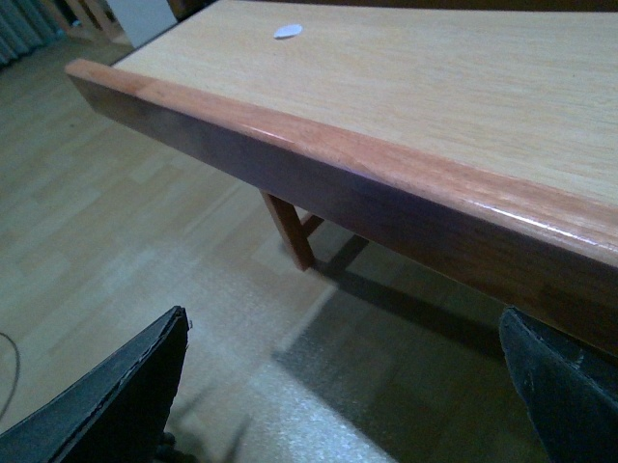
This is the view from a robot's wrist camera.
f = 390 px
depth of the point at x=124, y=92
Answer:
27.1 centimeters
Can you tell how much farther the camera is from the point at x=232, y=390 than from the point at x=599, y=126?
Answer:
69.0 centimeters
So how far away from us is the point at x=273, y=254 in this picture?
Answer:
106.0 centimeters
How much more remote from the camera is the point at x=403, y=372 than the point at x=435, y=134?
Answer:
61.0 centimeters
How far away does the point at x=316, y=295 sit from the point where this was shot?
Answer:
94.1 centimeters
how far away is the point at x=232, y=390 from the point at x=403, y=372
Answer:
37.2 centimeters
